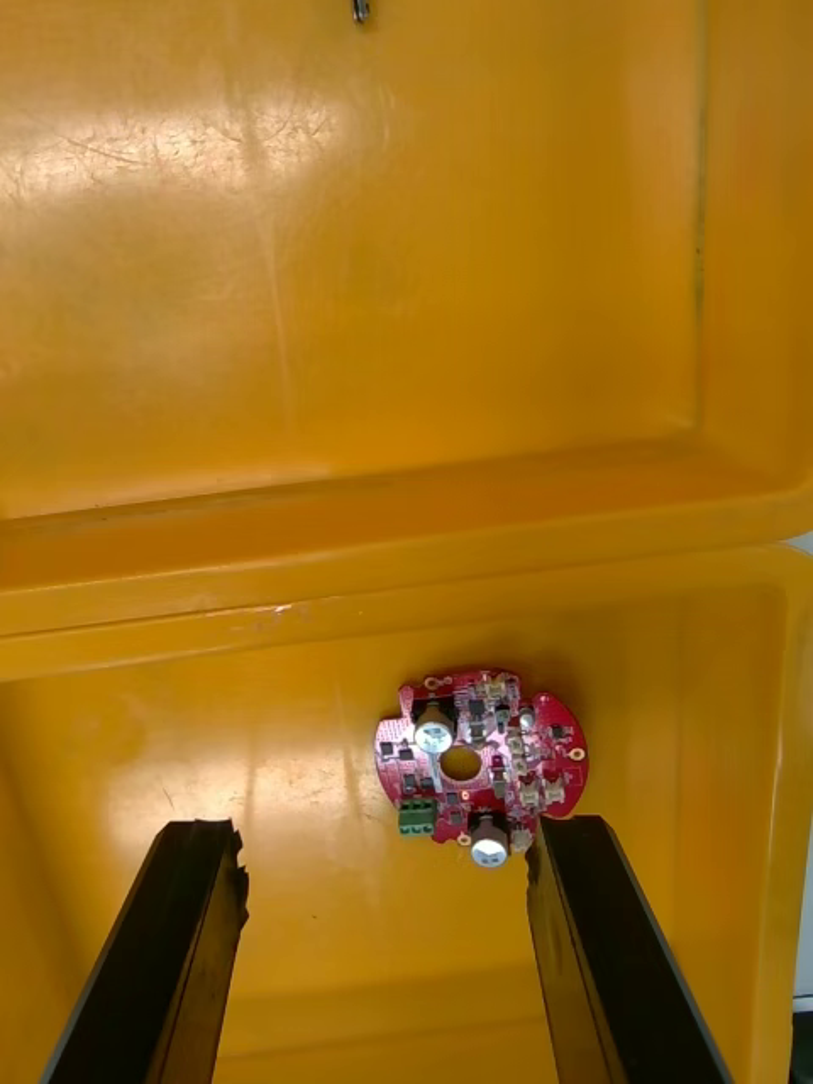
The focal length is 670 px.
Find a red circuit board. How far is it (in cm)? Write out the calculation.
Pixel: (525, 757)
Opposite edges: (376, 759), (586, 759)
Size in pixels = 586 - 376 = 210 px
Actual size ≈ 9.0 cm
Depth = focal length · actual size / size in pixels = 670 · 9.0 / 210 = 28.7 cm
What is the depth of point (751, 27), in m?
0.197
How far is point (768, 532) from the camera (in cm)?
19.9
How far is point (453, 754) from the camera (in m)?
0.289
